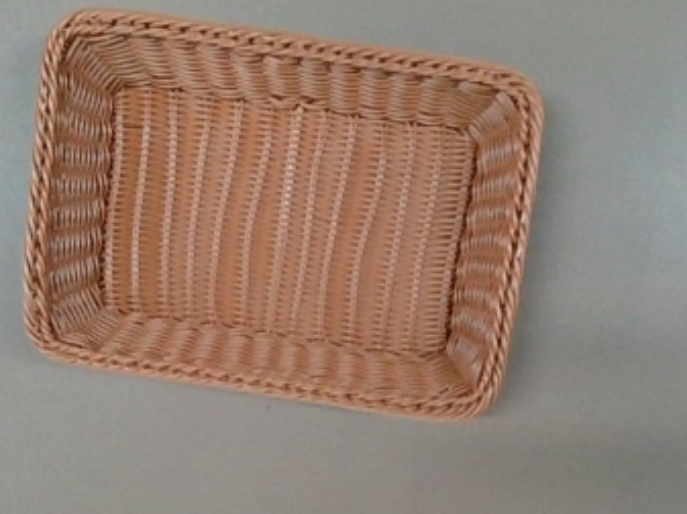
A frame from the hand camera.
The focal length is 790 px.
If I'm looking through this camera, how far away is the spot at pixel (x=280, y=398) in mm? About 612 mm.
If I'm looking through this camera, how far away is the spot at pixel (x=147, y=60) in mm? About 583 mm.
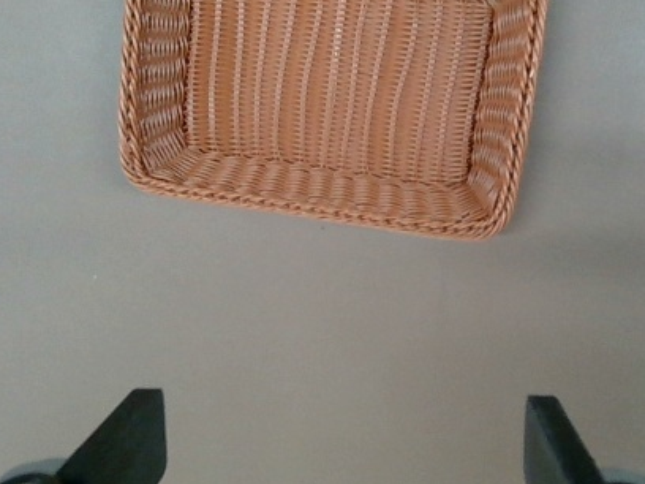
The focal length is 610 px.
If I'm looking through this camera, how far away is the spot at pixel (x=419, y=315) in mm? About 605 mm.
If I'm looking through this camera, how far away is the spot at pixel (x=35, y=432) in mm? About 685 mm.
